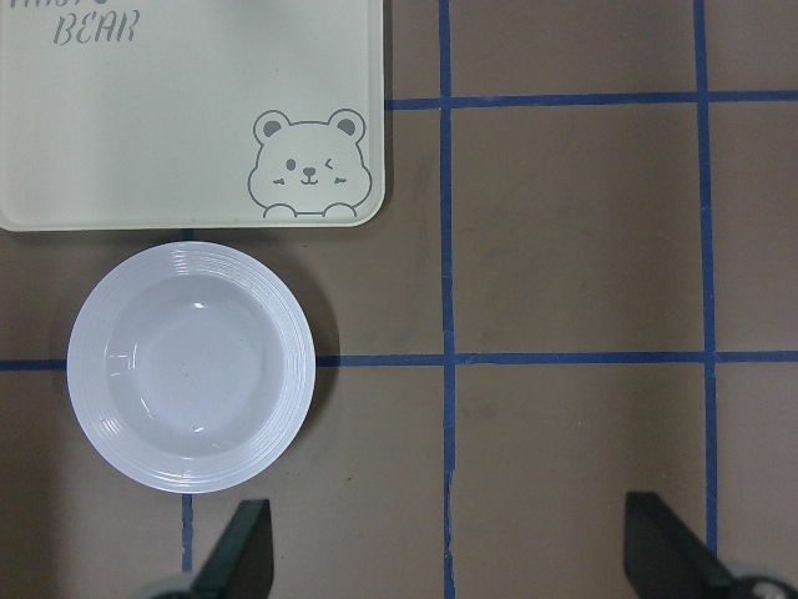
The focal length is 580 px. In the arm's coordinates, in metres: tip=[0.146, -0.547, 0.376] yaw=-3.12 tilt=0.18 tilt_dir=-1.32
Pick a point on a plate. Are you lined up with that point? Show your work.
Plate: pixel (192, 358)
Spot straight below the gripper: (433, 394)
Gap right in the image: about -0.223 m
Gap up in the image: about 0.036 m
Image right, in the arm's axes = (cos(yaw), sin(yaw)) = (cos(-3.12), sin(-3.12)) = (-1.000, -0.022)
Image up, in the arm's axes = (-sin(yaw), cos(yaw)) = (0.022, -1.000)
Move = gap right * image right + gap up * image up = -0.223 * (-1.000, -0.022) + 0.036 * (0.022, -1.000) = (0.224, -0.031) m
New position = tip + move = (0.146, -0.547) + (0.224, -0.031) = (0.370, -0.578) m
Distance to move = sqrt(0.224^2 + (-0.031)^2) = 0.226 m
Lined up (within 0.02 m)? 0.226 >= 0.02, so no
